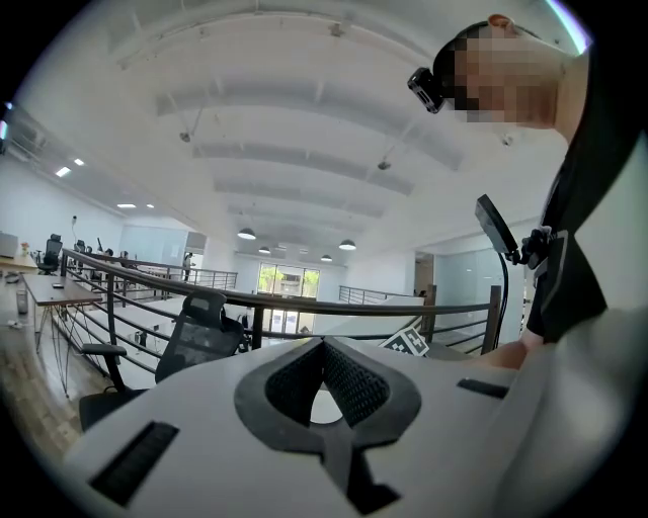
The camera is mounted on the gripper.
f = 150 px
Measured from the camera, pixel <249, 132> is 2.4m away.
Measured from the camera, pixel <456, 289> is 3.9m away.
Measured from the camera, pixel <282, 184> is 4.2m away.
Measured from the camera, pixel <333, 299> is 7.5m away.
